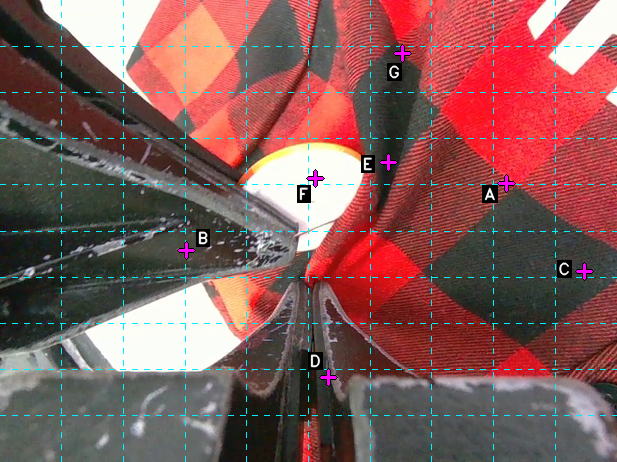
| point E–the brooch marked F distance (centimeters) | 3 |
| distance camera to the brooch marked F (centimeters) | 12 |
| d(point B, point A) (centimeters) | 9 |
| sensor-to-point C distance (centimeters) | 11 |
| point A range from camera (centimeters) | 12 |
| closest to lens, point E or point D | point D |
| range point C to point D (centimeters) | 8 |
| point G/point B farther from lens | point G |
